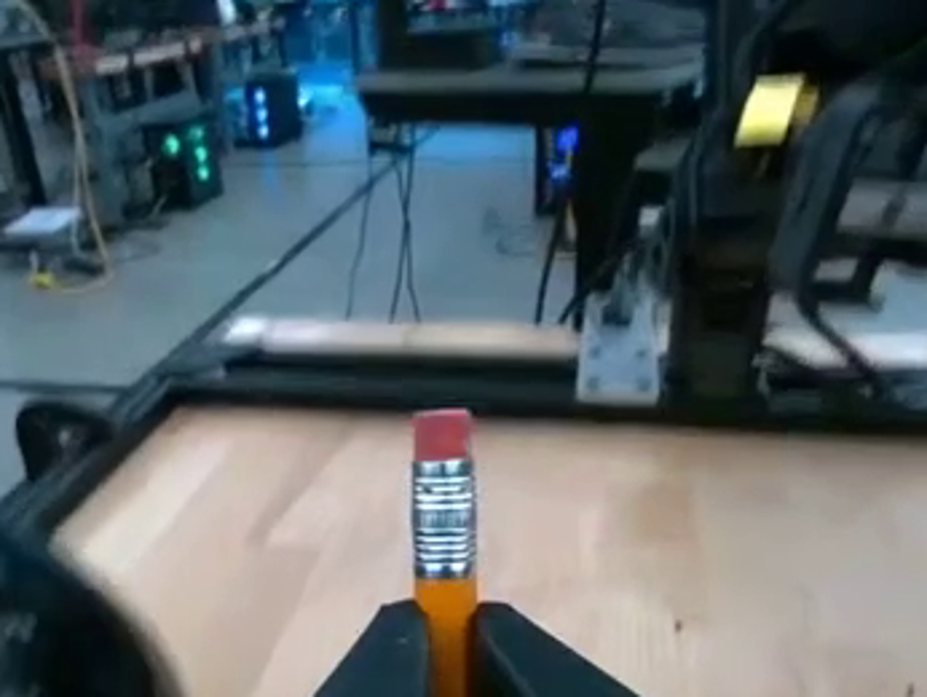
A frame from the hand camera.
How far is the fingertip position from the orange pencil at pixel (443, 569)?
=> It's 0.010 meters.
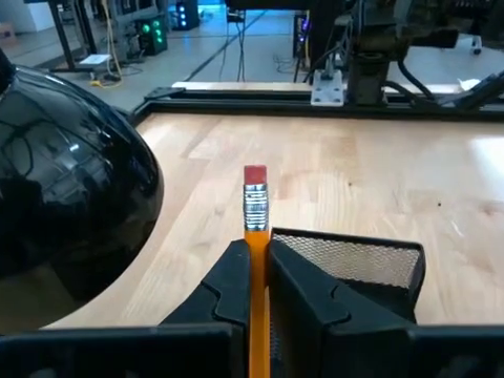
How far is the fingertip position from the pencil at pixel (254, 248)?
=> It's 0.008 meters.
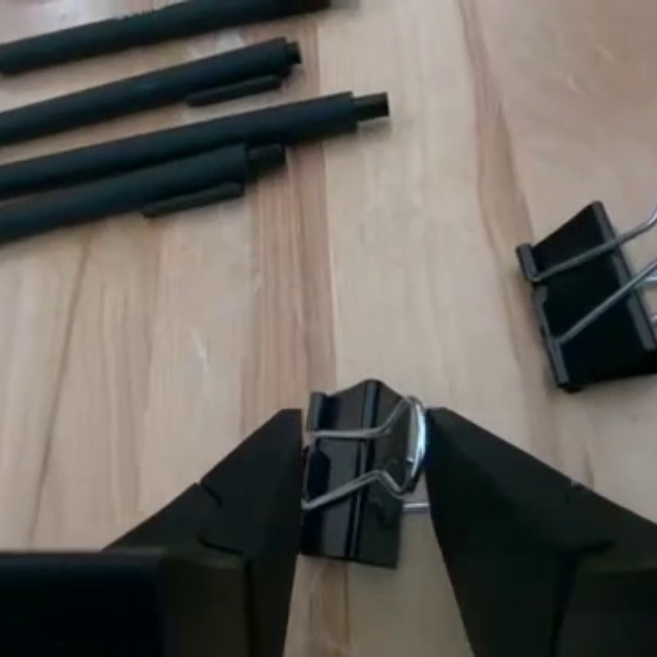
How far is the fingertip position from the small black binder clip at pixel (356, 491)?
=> It's 0.011 meters.
